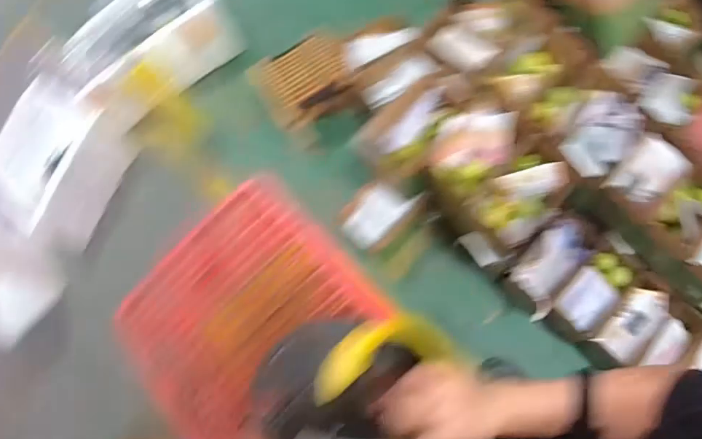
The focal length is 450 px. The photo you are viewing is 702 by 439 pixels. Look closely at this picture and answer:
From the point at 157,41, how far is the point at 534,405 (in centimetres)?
155.4

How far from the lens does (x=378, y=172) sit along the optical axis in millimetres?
1101

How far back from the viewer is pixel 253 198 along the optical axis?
0.78 metres

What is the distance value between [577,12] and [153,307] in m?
1.14

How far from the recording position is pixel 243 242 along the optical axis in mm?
736

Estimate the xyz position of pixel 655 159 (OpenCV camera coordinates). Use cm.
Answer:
(71.8, -14.3, 87.5)

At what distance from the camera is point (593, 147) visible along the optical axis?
0.89 metres

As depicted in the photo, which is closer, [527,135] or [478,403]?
[478,403]

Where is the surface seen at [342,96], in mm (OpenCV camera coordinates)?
(-26, -372, 1322)

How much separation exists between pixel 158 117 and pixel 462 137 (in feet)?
3.64

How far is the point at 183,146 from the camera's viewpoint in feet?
4.96

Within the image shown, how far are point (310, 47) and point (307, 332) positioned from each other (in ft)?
3.20

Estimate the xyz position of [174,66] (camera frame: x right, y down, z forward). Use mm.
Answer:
(-647, -555, 1479)

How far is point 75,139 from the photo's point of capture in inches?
51.66

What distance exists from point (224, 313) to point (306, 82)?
0.83 meters

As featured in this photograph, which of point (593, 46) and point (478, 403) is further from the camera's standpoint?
point (593, 46)

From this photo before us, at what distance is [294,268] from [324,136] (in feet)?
2.52

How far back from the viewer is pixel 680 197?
2.783 feet

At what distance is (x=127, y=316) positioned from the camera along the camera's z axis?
76.5 cm

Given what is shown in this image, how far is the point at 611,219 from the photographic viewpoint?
3.033 ft
